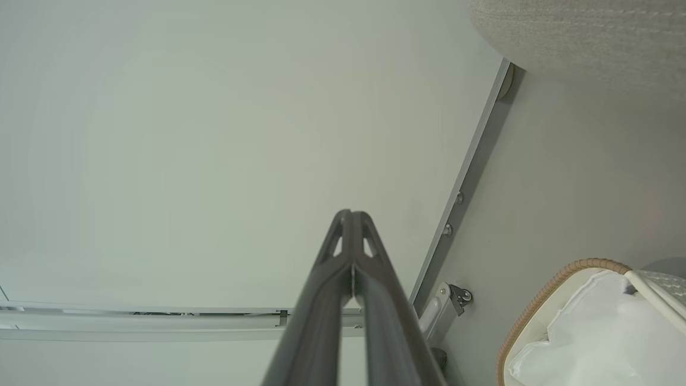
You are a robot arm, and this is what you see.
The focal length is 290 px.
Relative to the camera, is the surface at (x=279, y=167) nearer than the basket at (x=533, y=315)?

No

